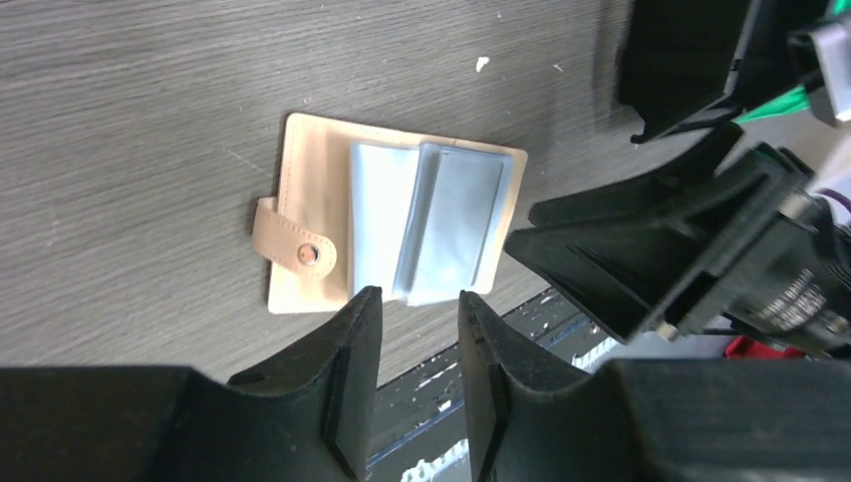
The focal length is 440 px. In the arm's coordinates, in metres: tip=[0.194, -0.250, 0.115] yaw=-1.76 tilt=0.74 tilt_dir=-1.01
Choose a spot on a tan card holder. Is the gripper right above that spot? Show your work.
Tan card holder: pixel (305, 253)
Going straight down, the gripper lands at: (314, 218)
Gap right in the image ≈ -0.015 m
Gap up in the image ≈ -0.006 m
Image right, in the arm's axes = (cos(yaw), sin(yaw)) = (cos(-1.76), sin(-1.76)) = (-0.188, -0.982)
Image up, in the arm's axes = (-sin(yaw), cos(yaw)) = (0.982, -0.188)
Move = gap right × image right + gap up × image up = -0.015 × (-0.188, -0.982) + (-0.006) × (0.982, -0.188) = (-0.003, 0.016) m
Target = tip + move = (0.194, -0.250) + (-0.003, 0.016) = (0.191, -0.234) m
Length of the move = √((-0.003)² + 0.016²) = 0.016 m
Lined up (within 0.02 m)? 0.016 < 0.02, so yes
